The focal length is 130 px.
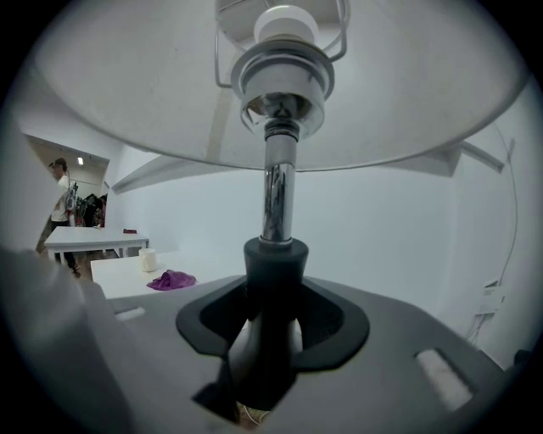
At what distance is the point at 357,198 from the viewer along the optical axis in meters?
0.49

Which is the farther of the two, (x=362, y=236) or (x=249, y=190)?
(x=249, y=190)

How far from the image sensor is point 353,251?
0.48m

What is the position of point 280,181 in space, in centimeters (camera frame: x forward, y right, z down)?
(7.3, 0.4, -1.9)

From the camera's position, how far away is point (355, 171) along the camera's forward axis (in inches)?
19.54

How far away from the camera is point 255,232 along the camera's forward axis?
625mm

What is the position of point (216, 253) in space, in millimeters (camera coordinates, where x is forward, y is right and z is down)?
(693, -337, 235)

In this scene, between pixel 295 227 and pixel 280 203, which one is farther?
pixel 295 227

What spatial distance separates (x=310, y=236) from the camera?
0.54m

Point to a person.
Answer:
(60, 194)

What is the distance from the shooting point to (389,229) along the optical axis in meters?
0.44

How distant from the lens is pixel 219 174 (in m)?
0.73

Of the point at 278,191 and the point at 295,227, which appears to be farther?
the point at 295,227

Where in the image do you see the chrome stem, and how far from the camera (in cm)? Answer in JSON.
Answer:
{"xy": [277, 194], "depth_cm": 7.4}

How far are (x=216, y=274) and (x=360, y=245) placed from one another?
2.156 ft

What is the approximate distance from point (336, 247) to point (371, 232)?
0.538 ft

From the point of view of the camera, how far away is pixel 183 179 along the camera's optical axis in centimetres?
85.1

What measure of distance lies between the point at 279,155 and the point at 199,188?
34.61 inches
